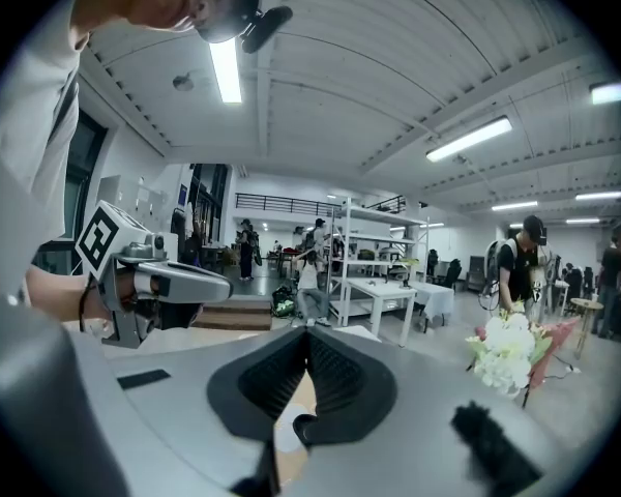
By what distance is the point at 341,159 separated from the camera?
109.16 inches

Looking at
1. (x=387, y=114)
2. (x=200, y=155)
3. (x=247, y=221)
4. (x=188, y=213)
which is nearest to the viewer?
(x=387, y=114)

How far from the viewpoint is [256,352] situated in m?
0.066

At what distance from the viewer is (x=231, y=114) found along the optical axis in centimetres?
157.3

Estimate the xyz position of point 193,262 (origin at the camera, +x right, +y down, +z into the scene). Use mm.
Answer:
(-2408, 284, 2734)

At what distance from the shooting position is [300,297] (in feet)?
8.433

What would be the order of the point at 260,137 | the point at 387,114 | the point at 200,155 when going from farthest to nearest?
the point at 200,155
the point at 260,137
the point at 387,114

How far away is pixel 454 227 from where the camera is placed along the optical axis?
389.8cm

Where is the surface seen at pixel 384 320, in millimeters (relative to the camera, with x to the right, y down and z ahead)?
(1328, 1292, 2483)

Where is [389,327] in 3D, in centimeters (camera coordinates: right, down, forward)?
(129.8, 129.9, 222.0)

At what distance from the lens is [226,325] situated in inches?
73.55

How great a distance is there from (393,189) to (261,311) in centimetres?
376.1

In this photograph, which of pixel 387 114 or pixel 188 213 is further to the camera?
pixel 188 213

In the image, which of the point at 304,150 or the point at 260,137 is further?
the point at 304,150

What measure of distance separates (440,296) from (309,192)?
427.9 cm

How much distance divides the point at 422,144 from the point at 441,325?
3.066 metres

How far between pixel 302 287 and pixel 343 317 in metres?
0.913

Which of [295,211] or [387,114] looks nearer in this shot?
[387,114]

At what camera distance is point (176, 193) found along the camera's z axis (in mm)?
2613

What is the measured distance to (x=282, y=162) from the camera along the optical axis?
2.593m

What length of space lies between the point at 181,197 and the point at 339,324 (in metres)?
4.157

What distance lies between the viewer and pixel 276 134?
82.76 inches

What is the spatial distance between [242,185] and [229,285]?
5064 mm
